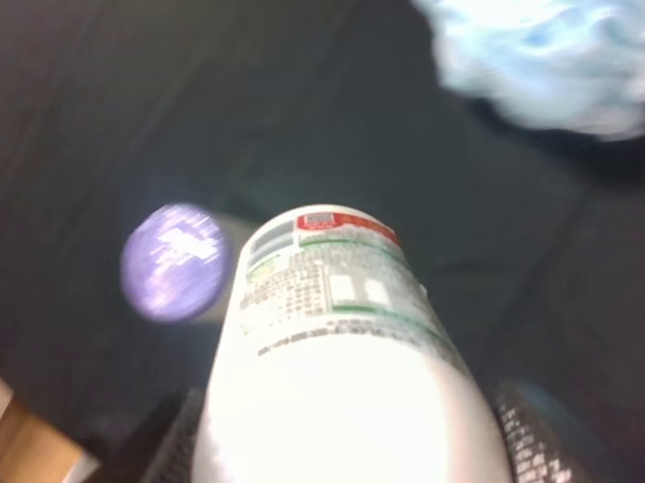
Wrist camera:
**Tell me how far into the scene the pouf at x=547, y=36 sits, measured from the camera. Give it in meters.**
0.340 meters

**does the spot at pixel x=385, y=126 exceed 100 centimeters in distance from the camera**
no

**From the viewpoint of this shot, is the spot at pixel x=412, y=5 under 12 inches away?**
no

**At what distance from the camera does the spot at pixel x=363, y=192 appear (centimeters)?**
46.0 centimeters

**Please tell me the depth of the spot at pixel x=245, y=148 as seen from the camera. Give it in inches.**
19.6 inches

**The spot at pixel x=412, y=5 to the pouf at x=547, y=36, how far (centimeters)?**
14.8 centimeters

